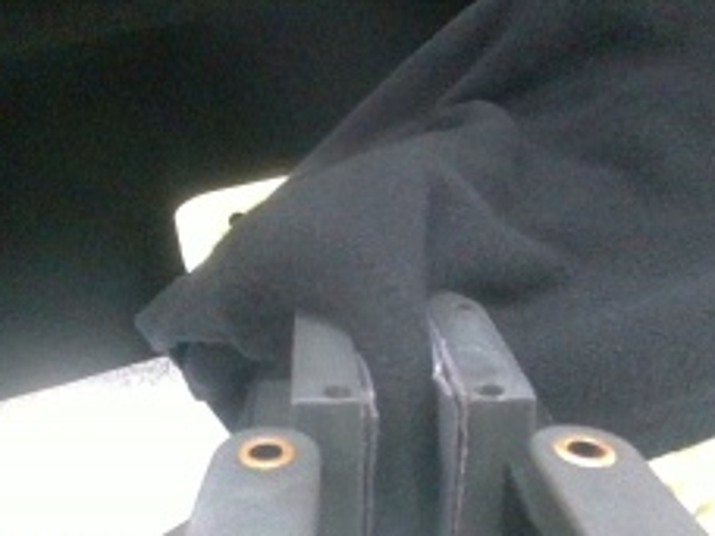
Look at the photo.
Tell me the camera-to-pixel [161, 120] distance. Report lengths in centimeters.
101.1

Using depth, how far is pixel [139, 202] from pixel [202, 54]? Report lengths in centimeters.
24.8

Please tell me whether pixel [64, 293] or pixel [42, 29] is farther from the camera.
pixel [64, 293]

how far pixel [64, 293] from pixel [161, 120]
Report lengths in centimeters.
33.7

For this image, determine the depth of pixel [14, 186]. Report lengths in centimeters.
99.3

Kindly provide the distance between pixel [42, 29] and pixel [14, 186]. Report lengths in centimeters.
23.3

